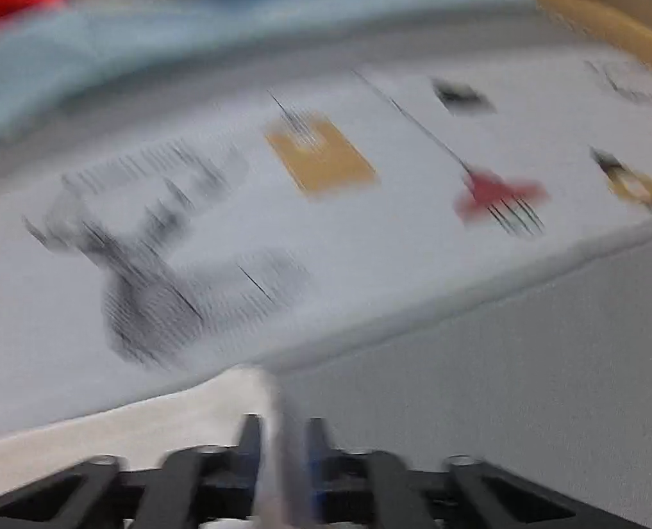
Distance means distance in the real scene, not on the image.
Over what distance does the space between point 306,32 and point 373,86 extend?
21.1cm

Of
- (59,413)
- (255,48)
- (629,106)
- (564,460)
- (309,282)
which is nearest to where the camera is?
(564,460)

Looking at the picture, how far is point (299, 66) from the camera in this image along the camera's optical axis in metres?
0.554

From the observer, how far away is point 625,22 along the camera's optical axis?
0.583m

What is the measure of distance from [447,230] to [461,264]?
0.110 feet

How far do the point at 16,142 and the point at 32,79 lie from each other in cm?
10.1

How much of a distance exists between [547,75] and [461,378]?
1.471 feet

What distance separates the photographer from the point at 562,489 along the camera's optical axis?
0.180m

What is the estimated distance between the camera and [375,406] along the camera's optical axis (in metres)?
0.222

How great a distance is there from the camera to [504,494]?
0.250 ft

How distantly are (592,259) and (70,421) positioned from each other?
33.0cm

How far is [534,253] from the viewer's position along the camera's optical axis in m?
0.291

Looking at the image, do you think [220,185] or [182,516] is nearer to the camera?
[182,516]

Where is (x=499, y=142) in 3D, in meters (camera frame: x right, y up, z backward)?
(0.151, 0.108, -0.392)

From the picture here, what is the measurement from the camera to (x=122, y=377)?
244mm

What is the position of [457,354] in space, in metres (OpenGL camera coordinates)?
(0.068, -0.045, -0.240)

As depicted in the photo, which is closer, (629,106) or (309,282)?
(309,282)

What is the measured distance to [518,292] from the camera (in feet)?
0.880

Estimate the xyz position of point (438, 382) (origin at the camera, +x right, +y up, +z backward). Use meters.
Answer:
(0.057, -0.057, -0.229)

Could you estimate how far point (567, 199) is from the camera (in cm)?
33.1

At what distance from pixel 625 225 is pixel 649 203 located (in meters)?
0.049

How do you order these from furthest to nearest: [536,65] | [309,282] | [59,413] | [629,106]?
[536,65], [629,106], [309,282], [59,413]

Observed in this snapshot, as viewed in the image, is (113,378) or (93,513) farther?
(113,378)
